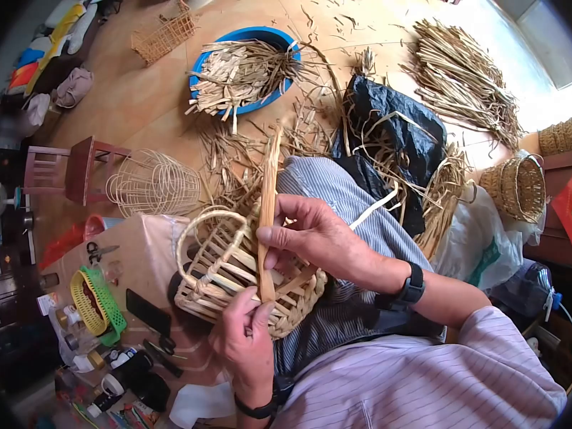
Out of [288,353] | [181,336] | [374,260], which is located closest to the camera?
[374,260]

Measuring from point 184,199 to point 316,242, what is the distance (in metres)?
0.672

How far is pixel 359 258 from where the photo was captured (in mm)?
218

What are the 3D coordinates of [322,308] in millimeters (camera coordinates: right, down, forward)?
(65, 165, 360)

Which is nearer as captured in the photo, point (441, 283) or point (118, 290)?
point (441, 283)

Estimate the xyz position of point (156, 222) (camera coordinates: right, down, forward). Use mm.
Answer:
(-330, 20, 489)

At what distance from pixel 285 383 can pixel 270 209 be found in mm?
279

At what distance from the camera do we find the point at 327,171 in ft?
1.219

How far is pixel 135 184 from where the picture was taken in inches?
29.06

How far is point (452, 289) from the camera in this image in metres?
0.225

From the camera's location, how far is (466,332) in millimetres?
201

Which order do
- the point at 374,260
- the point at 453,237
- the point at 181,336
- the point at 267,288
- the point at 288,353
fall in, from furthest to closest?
the point at 453,237, the point at 181,336, the point at 288,353, the point at 267,288, the point at 374,260

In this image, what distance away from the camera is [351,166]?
74.4 cm

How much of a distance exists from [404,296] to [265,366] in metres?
0.196

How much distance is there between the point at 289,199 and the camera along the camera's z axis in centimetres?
25.2

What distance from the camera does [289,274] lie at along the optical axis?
29.7 cm

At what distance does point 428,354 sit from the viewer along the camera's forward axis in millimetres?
194

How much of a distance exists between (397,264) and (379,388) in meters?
0.170

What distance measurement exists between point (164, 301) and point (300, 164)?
1.462 ft

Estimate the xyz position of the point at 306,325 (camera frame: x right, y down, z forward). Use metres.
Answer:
(0.037, 0.199, 0.356)

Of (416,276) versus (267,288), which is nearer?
(416,276)

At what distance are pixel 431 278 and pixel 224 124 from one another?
0.881m

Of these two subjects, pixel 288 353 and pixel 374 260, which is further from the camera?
pixel 288 353
